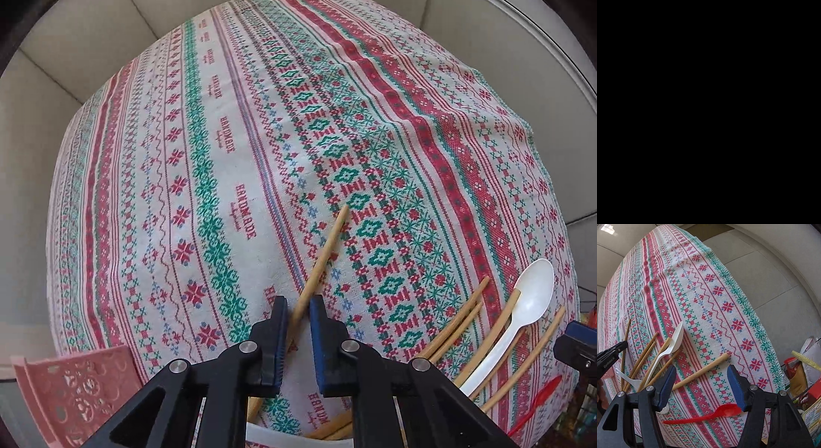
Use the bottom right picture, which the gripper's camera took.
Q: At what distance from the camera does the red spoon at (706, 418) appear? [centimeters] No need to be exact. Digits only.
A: 14
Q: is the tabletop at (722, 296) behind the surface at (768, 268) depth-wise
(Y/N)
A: N
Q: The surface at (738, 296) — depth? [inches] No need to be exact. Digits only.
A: 5
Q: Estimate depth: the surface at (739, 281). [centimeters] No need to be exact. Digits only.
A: 45
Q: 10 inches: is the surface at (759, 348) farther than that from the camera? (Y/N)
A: N
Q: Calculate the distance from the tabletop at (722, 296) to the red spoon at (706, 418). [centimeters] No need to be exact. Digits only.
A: 19
